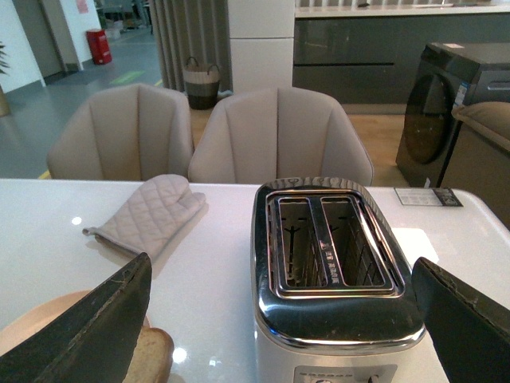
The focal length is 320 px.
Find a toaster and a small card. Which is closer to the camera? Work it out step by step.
Toaster: pixel (339, 319), depth ≈ 25.5 cm
Small card: pixel (409, 195), depth ≈ 74.6 cm
Compare the depths: 25.5 < 74.6
Answer: toaster
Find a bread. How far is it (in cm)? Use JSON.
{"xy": [151, 361], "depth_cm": 35.8}
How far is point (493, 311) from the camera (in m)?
0.074
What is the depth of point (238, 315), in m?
0.480
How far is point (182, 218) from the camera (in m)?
0.639
